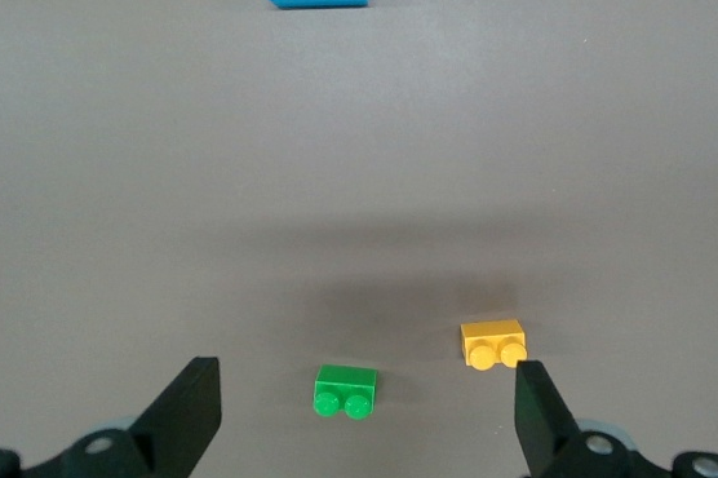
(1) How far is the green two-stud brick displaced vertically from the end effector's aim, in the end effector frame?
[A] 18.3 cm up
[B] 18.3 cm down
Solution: [B]
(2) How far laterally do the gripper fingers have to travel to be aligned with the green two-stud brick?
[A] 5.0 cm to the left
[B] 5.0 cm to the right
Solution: [A]
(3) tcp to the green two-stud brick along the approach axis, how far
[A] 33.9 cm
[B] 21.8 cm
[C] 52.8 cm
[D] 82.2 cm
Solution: [A]
